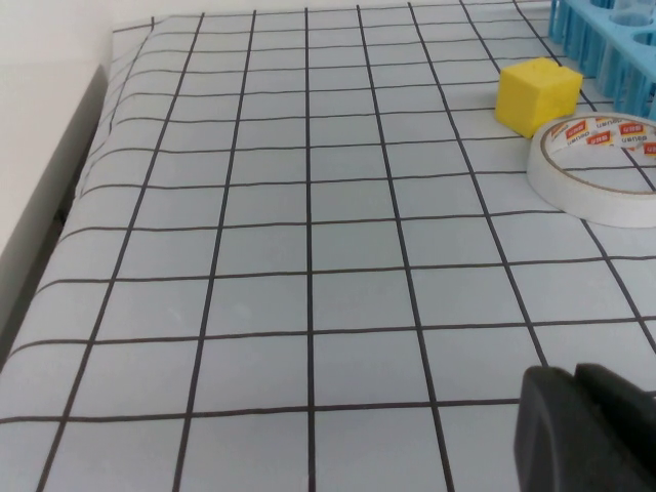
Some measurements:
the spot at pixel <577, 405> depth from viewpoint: 0.09 metres
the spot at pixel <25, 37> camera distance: 0.65 metres
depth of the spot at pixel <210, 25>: 0.61 metres
